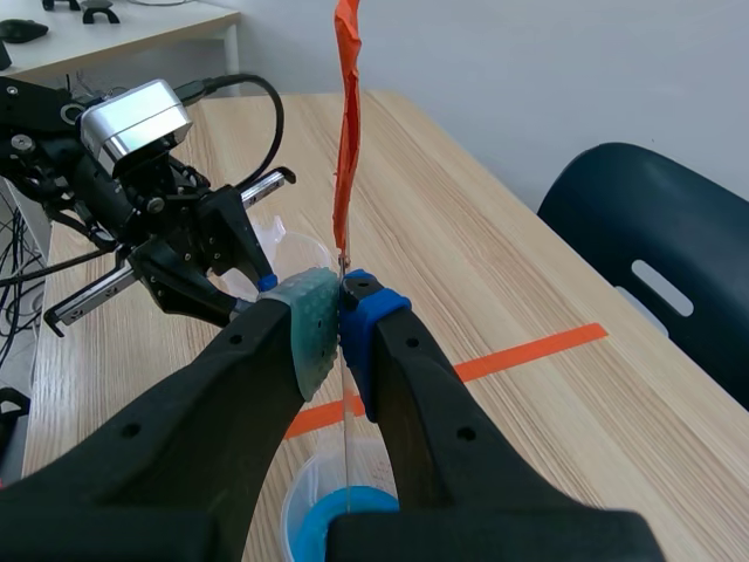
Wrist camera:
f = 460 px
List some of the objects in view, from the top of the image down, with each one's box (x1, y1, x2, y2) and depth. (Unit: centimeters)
white desk: [0, 0, 240, 259]; 93.7 cm
dark green chair: [538, 143, 749, 407]; 67.5 cm
orange tape strip: [286, 323, 607, 439]; 39.1 cm

